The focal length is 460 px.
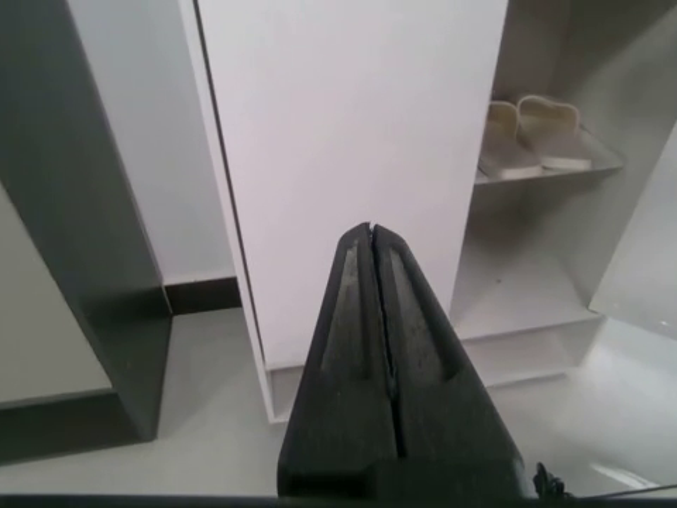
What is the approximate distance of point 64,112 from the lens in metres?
0.52

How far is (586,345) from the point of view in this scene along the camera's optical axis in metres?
0.69

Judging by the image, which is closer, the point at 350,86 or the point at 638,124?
the point at 350,86

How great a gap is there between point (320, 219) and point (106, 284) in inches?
12.11

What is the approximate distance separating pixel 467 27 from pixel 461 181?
0.15 metres

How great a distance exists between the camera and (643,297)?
60.1 cm

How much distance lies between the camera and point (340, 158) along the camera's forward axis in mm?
431

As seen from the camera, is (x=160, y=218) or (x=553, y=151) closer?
(x=553, y=151)

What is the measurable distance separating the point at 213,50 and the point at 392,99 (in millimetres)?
154

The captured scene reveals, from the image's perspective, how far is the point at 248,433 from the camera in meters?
0.67

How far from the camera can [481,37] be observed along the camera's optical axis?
38.5 cm

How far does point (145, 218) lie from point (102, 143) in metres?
0.16

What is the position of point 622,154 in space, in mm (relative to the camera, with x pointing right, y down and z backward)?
(355, -124, -570)

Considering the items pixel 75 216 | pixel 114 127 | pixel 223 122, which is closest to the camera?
pixel 223 122

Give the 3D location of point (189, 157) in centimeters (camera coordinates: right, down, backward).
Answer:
(-22.6, -14.7, -69.8)

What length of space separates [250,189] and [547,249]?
0.54 metres

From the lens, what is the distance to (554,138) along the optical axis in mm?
585

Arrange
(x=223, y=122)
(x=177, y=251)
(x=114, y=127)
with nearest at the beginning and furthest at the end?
(x=223, y=122), (x=114, y=127), (x=177, y=251)

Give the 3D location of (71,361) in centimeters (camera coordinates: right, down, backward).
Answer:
(-31.5, 12.7, -53.3)

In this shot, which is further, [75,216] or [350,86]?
[75,216]

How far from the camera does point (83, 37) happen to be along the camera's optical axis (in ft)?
1.90

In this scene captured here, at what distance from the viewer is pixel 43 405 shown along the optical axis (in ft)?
2.15

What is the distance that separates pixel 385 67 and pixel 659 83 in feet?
1.11
